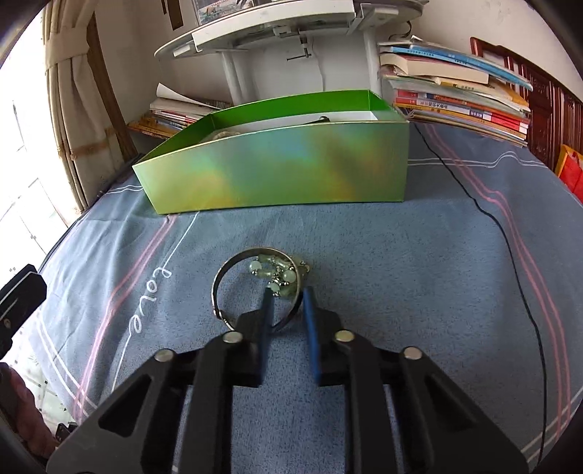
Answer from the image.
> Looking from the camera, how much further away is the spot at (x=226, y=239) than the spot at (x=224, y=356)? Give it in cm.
12.4 centimetres
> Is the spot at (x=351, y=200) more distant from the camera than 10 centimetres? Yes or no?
Yes
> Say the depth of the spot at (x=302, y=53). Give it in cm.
42.9 centimetres
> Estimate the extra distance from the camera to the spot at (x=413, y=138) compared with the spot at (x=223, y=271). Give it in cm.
12.7 centimetres
